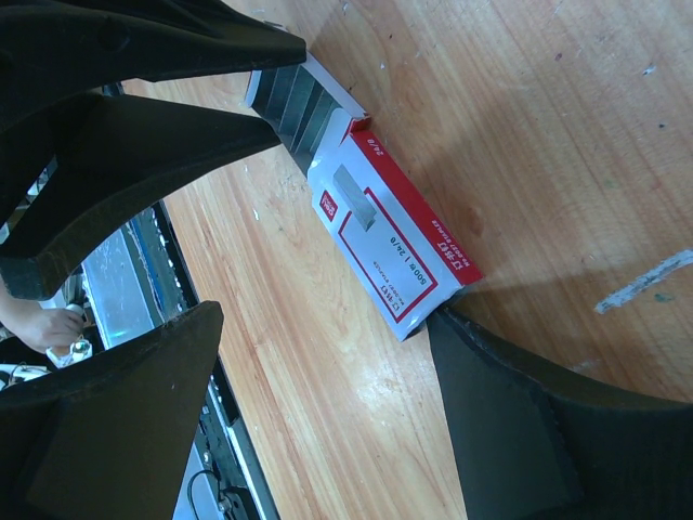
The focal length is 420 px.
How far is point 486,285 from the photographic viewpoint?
13.4 centimetres

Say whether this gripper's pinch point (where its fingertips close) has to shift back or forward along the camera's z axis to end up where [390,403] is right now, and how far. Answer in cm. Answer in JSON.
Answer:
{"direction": "forward", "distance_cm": 3.4}

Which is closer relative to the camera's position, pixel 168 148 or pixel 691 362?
pixel 691 362

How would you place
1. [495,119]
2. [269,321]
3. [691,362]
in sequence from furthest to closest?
1. [269,321]
2. [495,119]
3. [691,362]

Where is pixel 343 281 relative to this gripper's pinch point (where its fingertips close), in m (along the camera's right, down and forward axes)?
(0.007, -0.009, 0.041)

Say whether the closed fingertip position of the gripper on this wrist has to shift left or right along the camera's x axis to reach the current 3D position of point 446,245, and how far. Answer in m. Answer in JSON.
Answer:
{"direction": "right", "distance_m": 0.040}

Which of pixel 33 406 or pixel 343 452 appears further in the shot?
pixel 343 452

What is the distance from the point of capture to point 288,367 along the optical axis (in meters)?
0.249

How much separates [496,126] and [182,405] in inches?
4.63

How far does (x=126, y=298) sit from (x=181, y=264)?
24.0cm

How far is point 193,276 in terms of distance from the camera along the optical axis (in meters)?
0.341

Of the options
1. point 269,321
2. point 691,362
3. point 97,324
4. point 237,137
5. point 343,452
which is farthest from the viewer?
point 97,324

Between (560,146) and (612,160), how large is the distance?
0.013 metres

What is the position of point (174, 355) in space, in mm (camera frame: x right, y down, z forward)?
(-44, 26, 109)

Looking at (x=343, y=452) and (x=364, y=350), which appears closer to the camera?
(x=364, y=350)

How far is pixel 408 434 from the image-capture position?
17.9cm

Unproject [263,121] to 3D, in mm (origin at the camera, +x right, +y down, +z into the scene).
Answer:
(-36, -62, 191)

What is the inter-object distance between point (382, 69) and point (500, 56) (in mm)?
45

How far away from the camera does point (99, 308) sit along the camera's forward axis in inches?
29.67

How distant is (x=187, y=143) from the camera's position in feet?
0.545

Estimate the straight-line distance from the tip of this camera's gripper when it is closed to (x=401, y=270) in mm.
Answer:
31

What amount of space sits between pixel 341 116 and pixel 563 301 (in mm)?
98

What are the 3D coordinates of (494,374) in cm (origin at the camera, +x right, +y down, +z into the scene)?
(3.2, 2.5, 9.0)

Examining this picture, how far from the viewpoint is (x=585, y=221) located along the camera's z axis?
107mm

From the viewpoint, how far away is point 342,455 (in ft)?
0.731

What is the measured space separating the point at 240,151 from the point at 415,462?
0.151 metres

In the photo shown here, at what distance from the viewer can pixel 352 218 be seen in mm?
158
